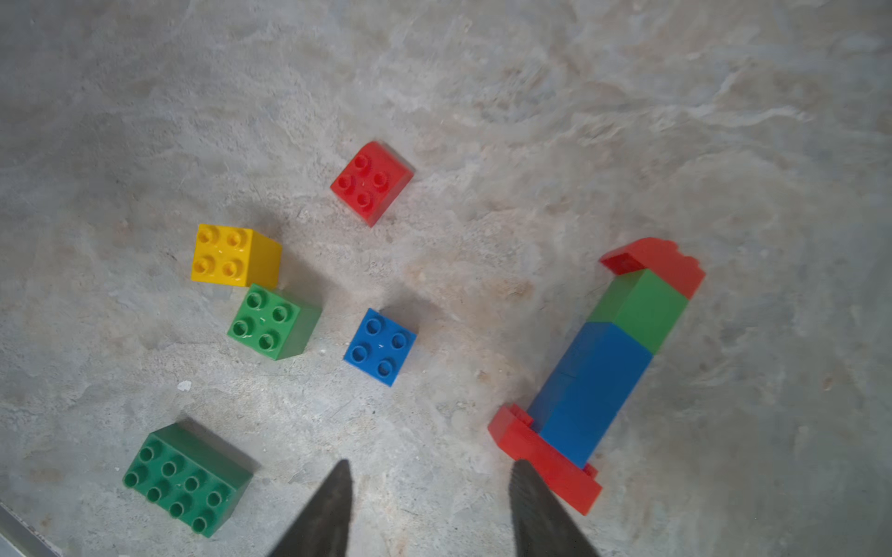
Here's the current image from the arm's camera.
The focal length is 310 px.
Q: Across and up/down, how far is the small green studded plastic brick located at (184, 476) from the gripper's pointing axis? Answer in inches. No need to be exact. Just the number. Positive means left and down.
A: [6, 4]
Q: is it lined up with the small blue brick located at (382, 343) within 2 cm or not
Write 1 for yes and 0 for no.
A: 0
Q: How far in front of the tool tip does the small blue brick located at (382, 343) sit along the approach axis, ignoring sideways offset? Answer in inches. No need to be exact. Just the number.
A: 3
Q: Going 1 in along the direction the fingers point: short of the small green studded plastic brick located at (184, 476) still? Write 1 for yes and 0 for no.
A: 1
